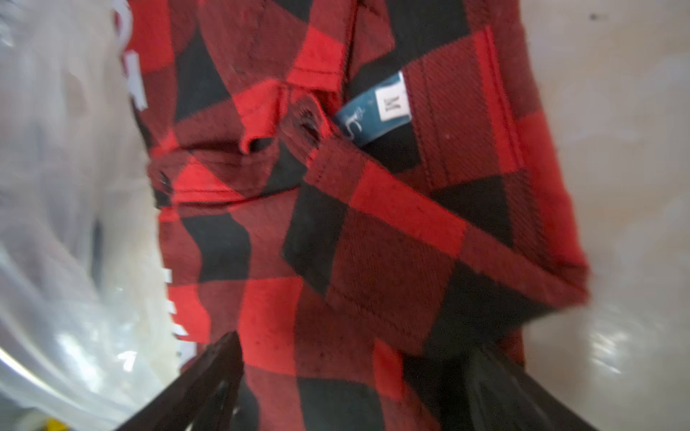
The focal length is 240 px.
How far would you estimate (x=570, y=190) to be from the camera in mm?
83

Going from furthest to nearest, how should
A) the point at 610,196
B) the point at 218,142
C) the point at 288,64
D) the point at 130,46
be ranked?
the point at 130,46 > the point at 218,142 > the point at 288,64 > the point at 610,196

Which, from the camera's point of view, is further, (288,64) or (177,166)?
(177,166)

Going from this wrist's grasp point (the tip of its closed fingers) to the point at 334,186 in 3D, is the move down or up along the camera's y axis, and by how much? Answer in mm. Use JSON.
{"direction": "up", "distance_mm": 60}

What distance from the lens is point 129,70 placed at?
0.159 m

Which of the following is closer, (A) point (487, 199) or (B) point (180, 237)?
(A) point (487, 199)

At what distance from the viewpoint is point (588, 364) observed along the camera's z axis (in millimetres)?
84

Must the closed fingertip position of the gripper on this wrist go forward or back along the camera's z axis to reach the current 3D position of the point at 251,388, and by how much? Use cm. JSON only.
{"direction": "forward", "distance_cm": 2.6}

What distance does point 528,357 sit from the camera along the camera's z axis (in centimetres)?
9.2

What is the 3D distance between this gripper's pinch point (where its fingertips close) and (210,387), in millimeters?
48

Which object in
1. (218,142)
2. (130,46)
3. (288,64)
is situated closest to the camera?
(288,64)

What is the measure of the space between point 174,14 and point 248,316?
161 millimetres

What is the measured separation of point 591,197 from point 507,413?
0.070m

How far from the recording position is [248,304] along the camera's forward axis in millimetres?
122

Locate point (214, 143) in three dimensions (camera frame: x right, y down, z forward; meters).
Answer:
(-0.070, -0.034, 0.128)

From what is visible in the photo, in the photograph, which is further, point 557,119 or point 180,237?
point 180,237

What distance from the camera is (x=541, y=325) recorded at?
9.0 cm

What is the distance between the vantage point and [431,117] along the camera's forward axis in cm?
8.4

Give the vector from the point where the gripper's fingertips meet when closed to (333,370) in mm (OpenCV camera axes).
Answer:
(-6, 9, 2)

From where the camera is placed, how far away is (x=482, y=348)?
0.077 m

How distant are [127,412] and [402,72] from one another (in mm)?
430

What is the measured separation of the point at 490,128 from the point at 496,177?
0.59 inches

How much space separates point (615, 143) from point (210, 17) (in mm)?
177

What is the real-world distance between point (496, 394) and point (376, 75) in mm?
106

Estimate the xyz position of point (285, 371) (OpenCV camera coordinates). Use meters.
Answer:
(-0.027, 0.067, 0.108)

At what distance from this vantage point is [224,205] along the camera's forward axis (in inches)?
5.02

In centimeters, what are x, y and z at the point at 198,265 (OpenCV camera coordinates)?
(-8.7, 2.9, 14.3)
